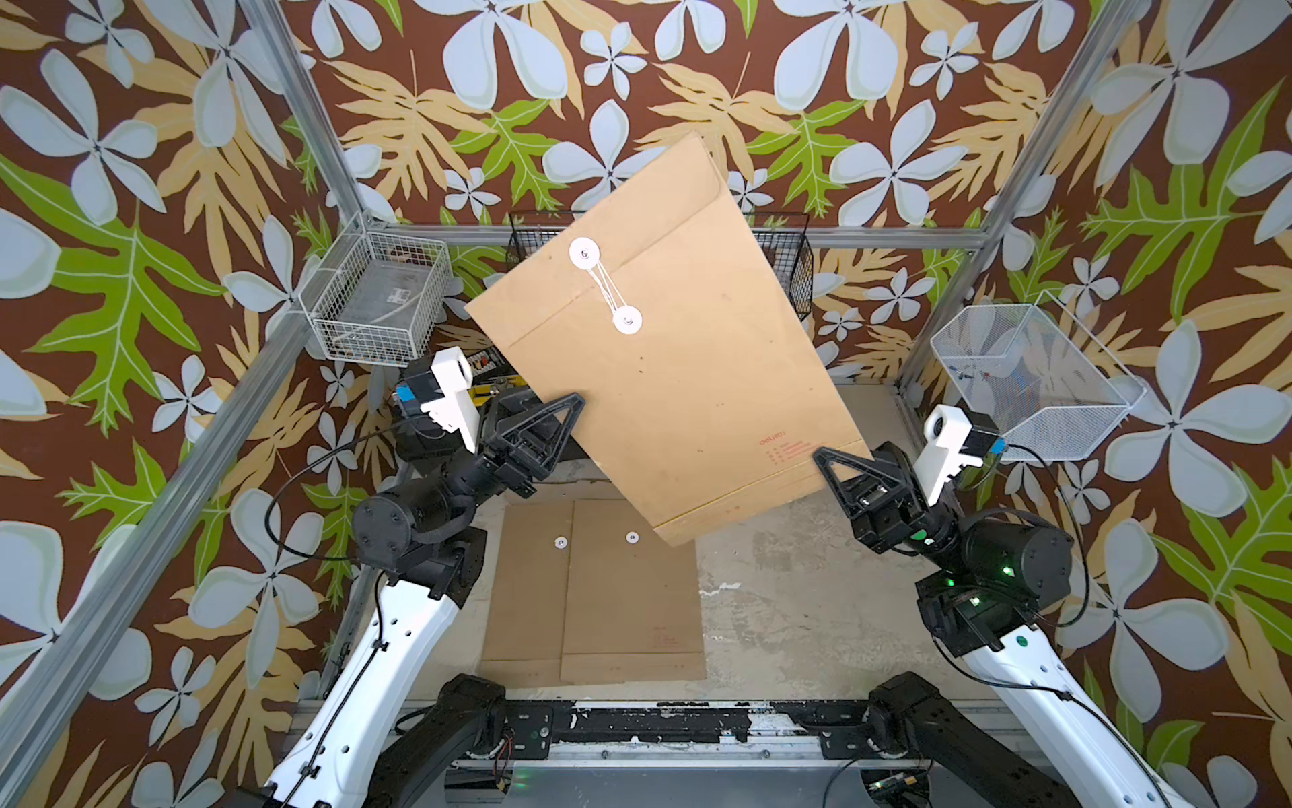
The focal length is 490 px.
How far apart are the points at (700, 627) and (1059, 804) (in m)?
0.488
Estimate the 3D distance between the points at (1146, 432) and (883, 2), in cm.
68.7
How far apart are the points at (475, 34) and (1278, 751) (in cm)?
130.1
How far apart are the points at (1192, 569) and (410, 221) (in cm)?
129.0
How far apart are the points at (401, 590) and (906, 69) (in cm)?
99.0
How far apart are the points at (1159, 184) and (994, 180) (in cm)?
28.1
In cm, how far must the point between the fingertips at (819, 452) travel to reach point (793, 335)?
12.4
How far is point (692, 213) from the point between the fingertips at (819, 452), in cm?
24.7
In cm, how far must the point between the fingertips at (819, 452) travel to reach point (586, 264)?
27.4
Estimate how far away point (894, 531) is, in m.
0.462
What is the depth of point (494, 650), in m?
0.835
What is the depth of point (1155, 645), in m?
0.643
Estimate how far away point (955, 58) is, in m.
0.743
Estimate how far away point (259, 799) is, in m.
0.374
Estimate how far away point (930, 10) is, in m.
0.701
